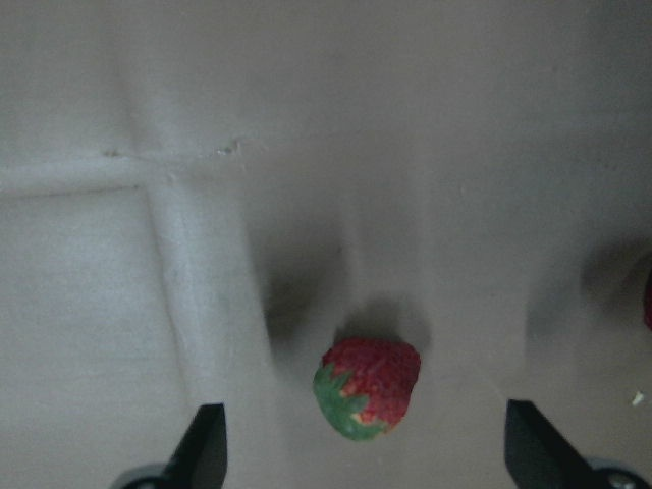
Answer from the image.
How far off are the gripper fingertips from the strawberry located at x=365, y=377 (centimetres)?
2.2
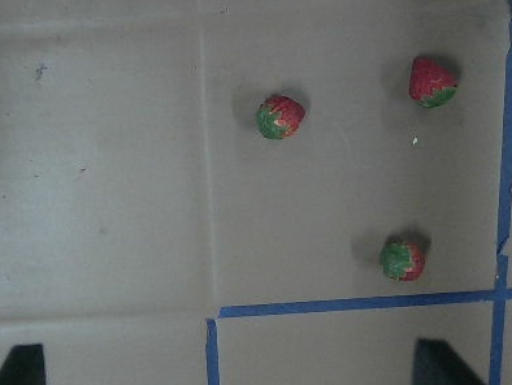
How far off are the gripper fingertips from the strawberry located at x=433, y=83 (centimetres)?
32.8
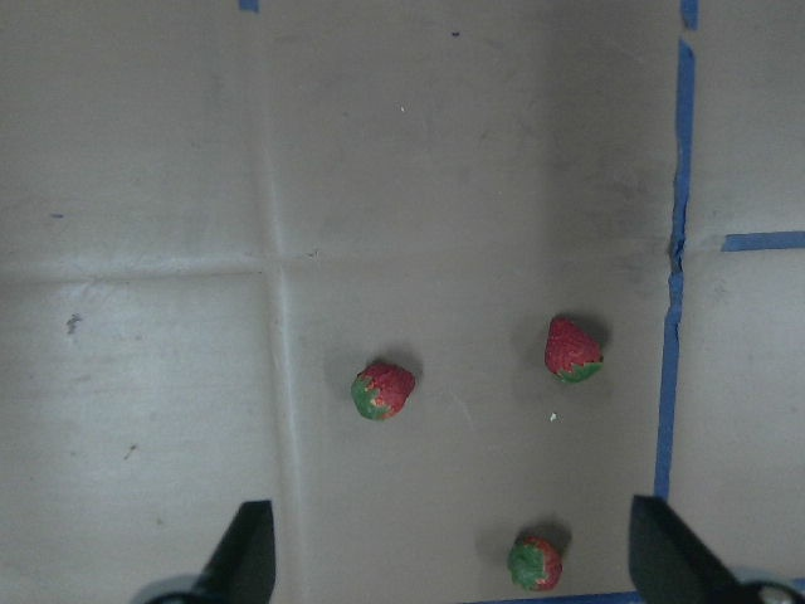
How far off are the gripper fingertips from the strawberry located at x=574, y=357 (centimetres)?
18.4
